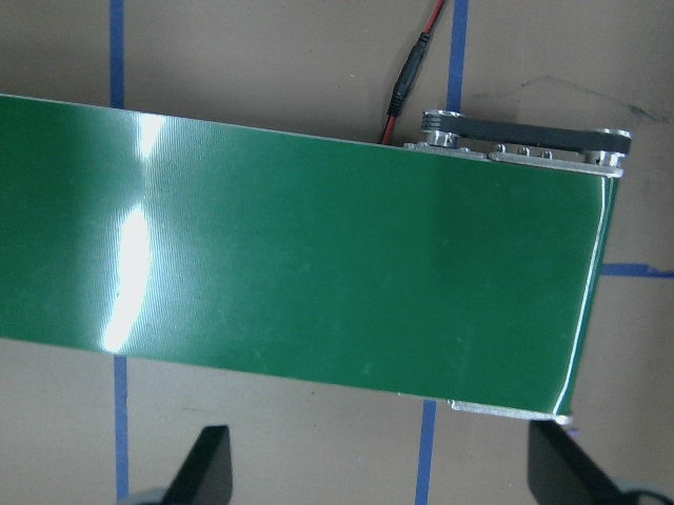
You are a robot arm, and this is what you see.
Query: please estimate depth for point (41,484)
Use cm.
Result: 40 centimetres.
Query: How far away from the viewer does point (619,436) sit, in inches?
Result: 15 inches.
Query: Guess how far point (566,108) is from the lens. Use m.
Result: 0.35 metres.
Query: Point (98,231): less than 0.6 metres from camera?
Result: Yes.
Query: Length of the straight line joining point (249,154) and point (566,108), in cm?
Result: 23 centimetres.
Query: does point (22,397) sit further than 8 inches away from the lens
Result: Yes.
